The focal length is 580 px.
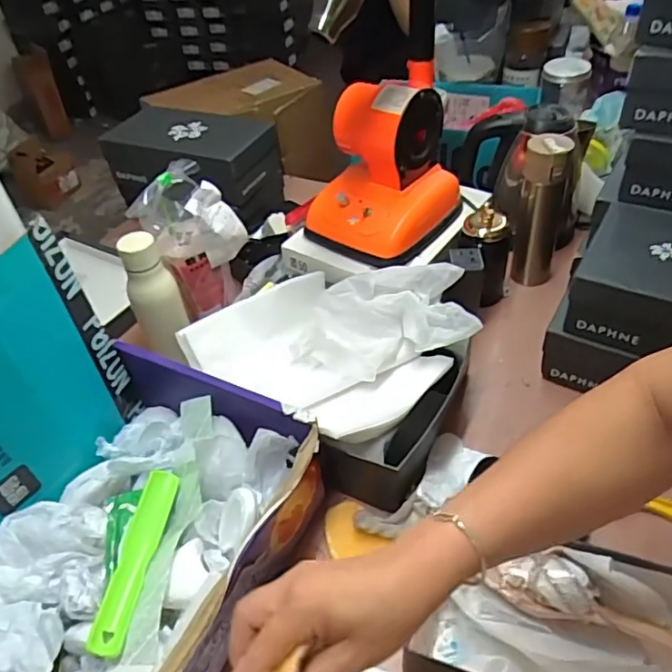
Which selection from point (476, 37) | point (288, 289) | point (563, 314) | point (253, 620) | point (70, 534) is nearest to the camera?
point (253, 620)

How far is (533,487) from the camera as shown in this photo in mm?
381

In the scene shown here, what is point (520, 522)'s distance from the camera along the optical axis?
375 mm

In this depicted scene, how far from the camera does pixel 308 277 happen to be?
83.0 centimetres

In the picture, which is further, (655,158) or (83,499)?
(655,158)

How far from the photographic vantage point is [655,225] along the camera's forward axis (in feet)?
2.436

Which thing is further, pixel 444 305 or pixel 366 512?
pixel 444 305

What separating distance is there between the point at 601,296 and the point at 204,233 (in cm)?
51.0

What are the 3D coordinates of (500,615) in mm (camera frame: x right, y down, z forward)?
(155, 263, 547)

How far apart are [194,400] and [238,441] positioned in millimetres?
96

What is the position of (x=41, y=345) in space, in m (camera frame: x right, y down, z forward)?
(-0.308, 0.010, 0.605)

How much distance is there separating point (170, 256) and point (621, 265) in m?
0.581

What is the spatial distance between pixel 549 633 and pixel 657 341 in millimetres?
362

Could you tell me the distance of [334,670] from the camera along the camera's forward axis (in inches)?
13.27

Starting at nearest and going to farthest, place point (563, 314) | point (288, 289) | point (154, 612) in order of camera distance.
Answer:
1. point (154, 612)
2. point (563, 314)
3. point (288, 289)

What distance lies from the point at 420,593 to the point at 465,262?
545mm

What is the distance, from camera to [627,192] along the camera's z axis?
2.557 ft

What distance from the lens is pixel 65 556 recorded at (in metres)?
0.608

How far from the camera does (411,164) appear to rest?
2.802 feet

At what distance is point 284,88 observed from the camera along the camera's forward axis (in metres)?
1.767

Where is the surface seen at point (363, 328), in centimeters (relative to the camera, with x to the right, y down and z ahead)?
(3.6, -1.0, 76.2)

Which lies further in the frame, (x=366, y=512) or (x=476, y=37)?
(x=476, y=37)

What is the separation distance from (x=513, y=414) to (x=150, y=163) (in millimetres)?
763
